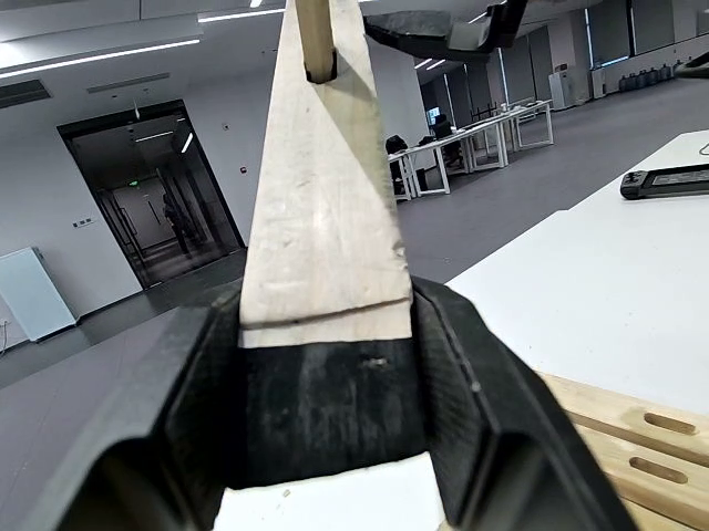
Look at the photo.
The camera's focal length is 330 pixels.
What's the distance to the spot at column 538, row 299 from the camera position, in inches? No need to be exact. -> Depth: 17in.
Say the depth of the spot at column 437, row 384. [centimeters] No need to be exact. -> 6cm from the camera.
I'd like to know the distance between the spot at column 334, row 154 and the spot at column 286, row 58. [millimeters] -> Straight line: 38mm.
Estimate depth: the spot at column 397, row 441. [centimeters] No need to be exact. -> Looks like 6cm.
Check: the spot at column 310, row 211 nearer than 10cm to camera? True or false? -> true
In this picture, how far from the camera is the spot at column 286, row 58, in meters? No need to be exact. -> Its depth is about 0.10m.
